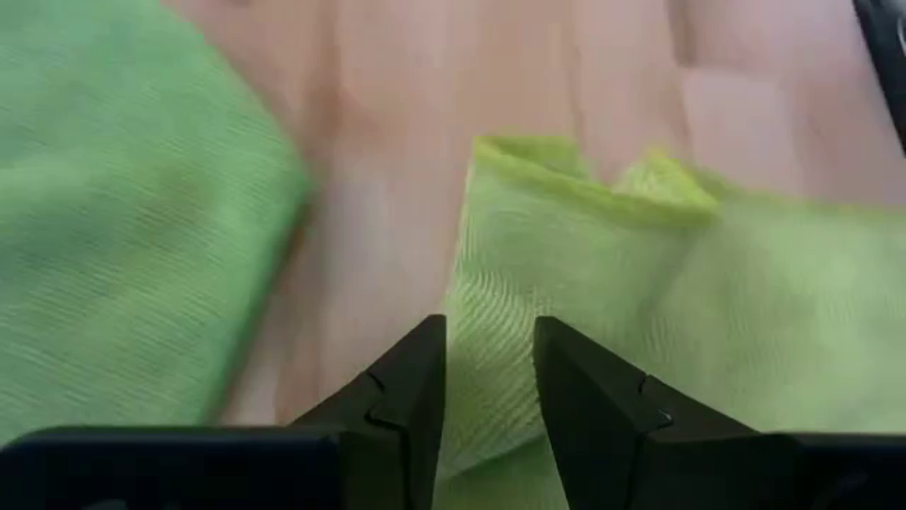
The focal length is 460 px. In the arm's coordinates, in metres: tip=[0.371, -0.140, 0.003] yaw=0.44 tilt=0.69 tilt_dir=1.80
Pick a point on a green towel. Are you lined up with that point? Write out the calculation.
Green towel: pixel (156, 184)
Spot straight below the gripper: (485, 347)
Gap right in the image: about -0.088 m
Gap up in the image: about 0.039 m
Image right, in the arm's axes = (cos(yaw), sin(yaw)) = (cos(0.44), sin(0.44)) = (0.905, 0.426)
Image up, in the arm's axes = (-sin(yaw), cos(yaw)) = (-0.426, 0.905)
Move = gap right * image right + gap up * image up = -0.088 * (0.905, 0.426) + 0.039 * (-0.426, 0.905) = (-0.096, -0.002) m
Target = tip + move = (0.371, -0.140) + (-0.096, -0.002) = (0.275, -0.142) m
Distance to move = sqrt((-0.096)^2 + (-0.002)^2) = 0.096 m
Lined up (within 0.02 m)? 0.096 >= 0.02, so no
